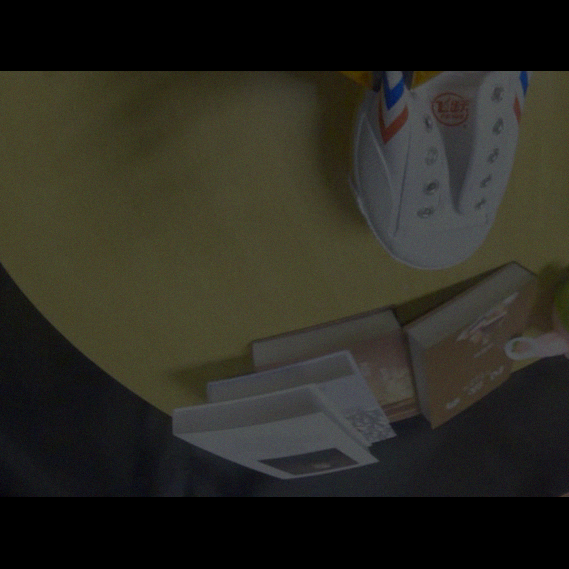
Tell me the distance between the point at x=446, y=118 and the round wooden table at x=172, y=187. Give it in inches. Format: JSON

{"value_in": 9}

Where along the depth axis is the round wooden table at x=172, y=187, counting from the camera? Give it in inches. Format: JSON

{"value_in": 11}

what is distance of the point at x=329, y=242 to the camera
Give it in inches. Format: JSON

{"value_in": 12}

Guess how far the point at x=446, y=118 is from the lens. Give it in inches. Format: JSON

{"value_in": 5}

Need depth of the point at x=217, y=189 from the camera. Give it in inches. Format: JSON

{"value_in": 11}

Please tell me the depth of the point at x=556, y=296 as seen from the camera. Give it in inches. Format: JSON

{"value_in": 15}

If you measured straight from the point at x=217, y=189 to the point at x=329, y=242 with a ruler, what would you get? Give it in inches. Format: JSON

{"value_in": 4}

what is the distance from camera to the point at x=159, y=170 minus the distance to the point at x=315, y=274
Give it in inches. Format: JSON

{"value_in": -3}

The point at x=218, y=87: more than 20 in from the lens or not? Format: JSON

{"value": false}

